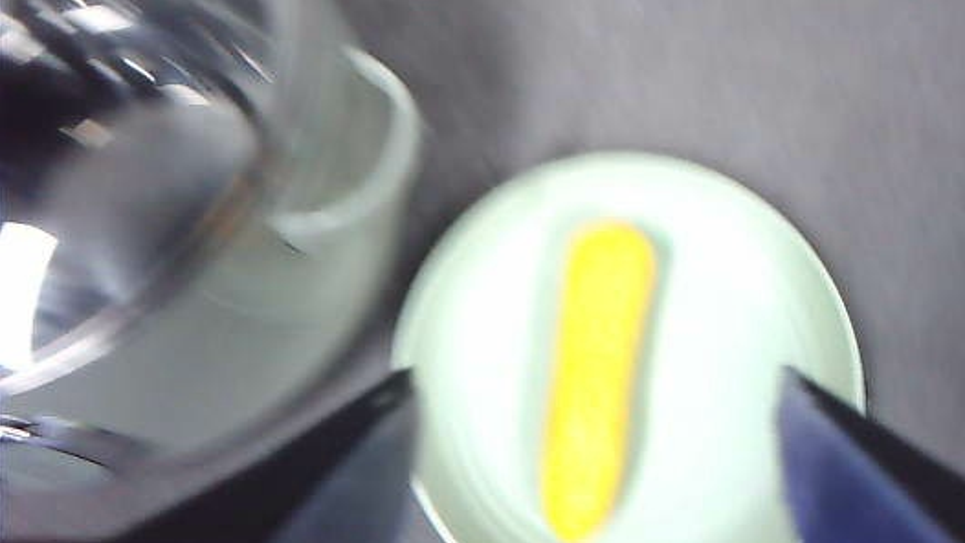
Lateral offset, tool tip to the lid at x=142, y=103? (Unit: centimetres)

Left by 21.9 centimeters

If the end effector travels 10 centimeters straight along where it's pointed, does it stop short of the lid at x=142, y=103? (Y/N)

Y

